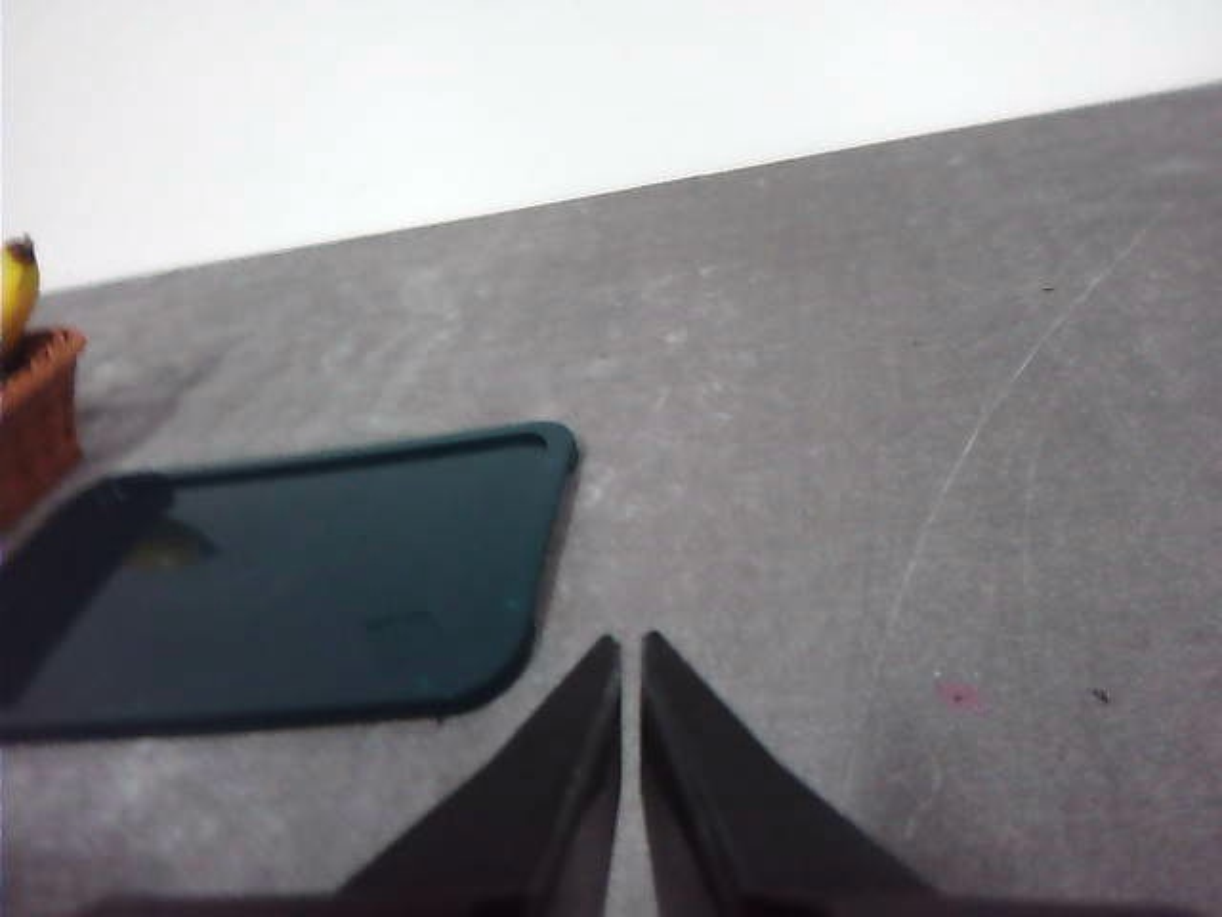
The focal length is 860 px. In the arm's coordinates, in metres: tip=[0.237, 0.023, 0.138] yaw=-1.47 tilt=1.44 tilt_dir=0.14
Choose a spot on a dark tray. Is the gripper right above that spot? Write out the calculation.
Dark tray: pixel (287, 574)
Spot straight below the gripper: below the picture
Error right in the picture: about -0.172 m
Error up in the picture: about 0.196 m
Picture right, in the arm's axes = (cos(yaw), sin(yaw)) = (cos(-1.47), sin(-1.47)) = (0.101, -0.995)
Picture up, in the arm's axes = (-sin(yaw), cos(yaw)) = (0.995, 0.101)
Move = error right * picture right + error up * picture up = -0.172 * (0.101, -0.995) + 0.196 * (0.995, 0.101) = (0.178, 0.191) m
Target = tip + move = (0.237, 0.023) + (0.178, 0.191) = (0.415, 0.214) m
Length of the move = sqrt(0.178^2 + 0.191^2) = 0.261 m
Lined up (within 0.02 m)? 0.261 >= 0.02, so no
